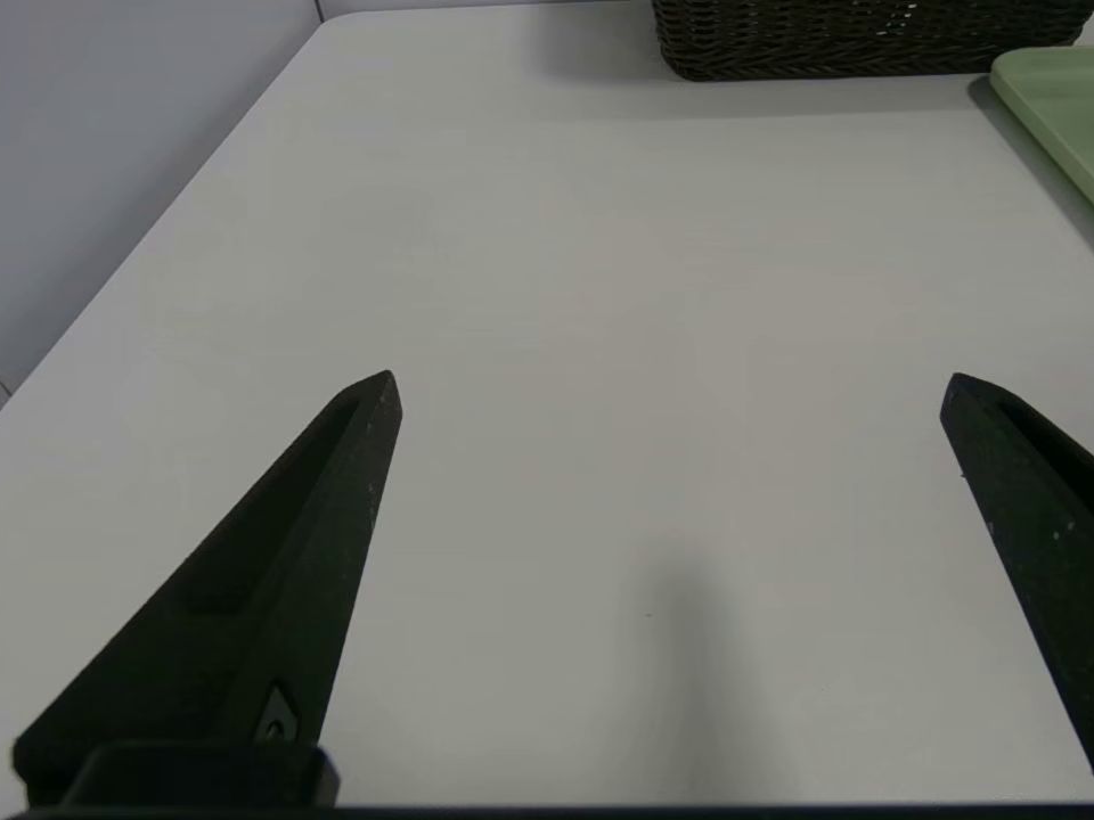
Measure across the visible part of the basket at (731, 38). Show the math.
True size ≈ 23.9 cm
Edges: (660, 40), (1074, 40)
Size in the image = 1074 - 660 = 414 px
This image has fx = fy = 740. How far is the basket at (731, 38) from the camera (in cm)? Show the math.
Depth = focal length * true size / size in the image = 740 * 23.9 / 414 = 42.7 cm
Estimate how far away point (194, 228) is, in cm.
34.6
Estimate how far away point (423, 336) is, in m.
0.280
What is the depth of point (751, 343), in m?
0.270
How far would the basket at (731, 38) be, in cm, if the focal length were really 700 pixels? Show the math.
Depth = focal length * true size / size in the image = 700 * 23.9 / 414 = 40.4 cm
